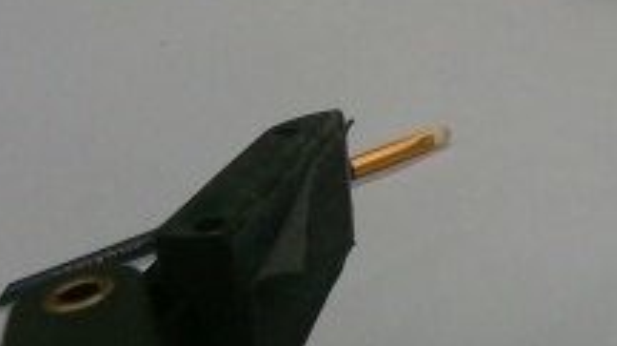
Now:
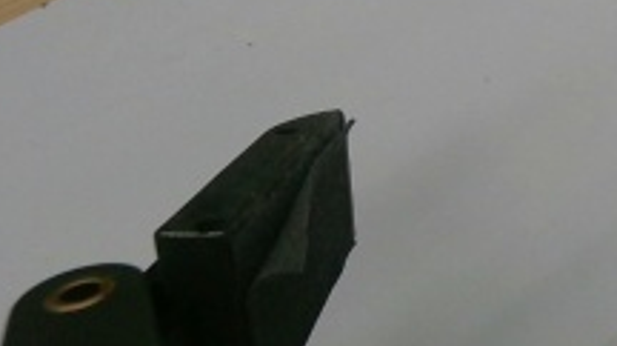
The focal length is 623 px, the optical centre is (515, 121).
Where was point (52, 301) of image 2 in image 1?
on the gripper
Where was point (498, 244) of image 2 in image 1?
[324, 84]
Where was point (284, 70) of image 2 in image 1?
out of view
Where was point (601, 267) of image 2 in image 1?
[399, 103]
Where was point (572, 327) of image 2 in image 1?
[367, 130]
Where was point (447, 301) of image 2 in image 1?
[274, 108]
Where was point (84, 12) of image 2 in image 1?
out of view
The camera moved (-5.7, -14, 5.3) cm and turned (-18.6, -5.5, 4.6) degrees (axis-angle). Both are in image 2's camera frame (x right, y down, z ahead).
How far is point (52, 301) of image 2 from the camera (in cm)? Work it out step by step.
In image 1: it moves with the camera, so can't triangulate
Depth by eye ≈ 6.0 cm
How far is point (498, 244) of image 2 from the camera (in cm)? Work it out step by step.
In image 1: (324, 84)
Lens distortion: small
Without the rotation = (324, 84) rotated by (18.6, 5.5, -4.6) degrees = (366, -112)
Parallax in y = -112 − 244 = -356 px
Pixels from centre = -112 − 121 = -233 px
Depth = (focal length × move down − pixels from centre × move ahead) ÷ parallax = (623 × (-14) − (-233) × 5.3) ÷ (-356) = (-8722 − (-1234.9)) ÷ (-356) = -7487.1 ÷ (-356) = 21.0 cm
